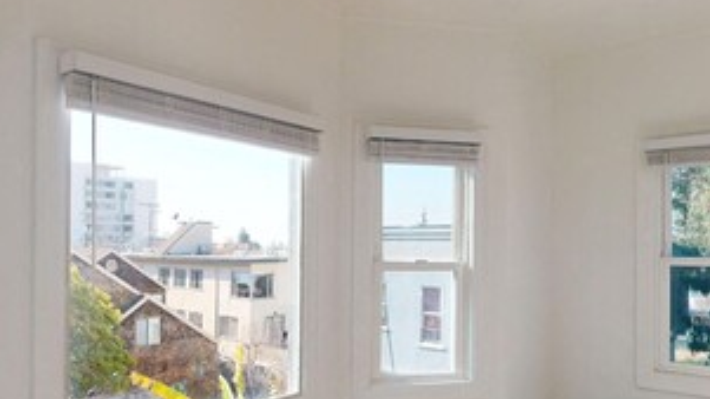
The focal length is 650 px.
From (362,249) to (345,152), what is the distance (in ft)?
1.66

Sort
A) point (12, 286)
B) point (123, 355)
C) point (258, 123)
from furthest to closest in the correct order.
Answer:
point (258, 123) > point (123, 355) > point (12, 286)

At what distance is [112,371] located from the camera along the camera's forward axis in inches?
89.0

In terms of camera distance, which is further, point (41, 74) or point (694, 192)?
point (694, 192)

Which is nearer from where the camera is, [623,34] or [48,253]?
[48,253]

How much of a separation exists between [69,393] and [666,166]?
10.9 feet

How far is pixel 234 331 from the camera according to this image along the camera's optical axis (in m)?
2.79

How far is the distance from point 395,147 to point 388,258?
1.93 feet

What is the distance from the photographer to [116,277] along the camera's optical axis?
230 cm

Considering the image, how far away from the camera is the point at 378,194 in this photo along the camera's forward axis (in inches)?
135

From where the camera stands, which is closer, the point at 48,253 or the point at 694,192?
the point at 48,253

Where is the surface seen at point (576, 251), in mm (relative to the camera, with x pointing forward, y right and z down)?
(4078, 1396, 337)

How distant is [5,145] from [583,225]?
3274mm

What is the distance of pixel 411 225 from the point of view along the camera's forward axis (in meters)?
3.51

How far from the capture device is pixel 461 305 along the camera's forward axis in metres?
3.55

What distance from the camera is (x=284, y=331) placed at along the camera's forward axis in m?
3.05

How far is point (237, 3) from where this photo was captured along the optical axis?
112 inches

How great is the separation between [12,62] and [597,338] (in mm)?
3470

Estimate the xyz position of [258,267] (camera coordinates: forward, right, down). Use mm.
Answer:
(2924, -442, 318)

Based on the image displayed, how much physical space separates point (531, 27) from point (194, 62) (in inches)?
76.9

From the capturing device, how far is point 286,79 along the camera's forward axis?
3.07m

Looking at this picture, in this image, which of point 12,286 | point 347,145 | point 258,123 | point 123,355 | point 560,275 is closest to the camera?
point 12,286

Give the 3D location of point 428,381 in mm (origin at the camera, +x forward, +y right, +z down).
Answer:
(3422, 391, 983)
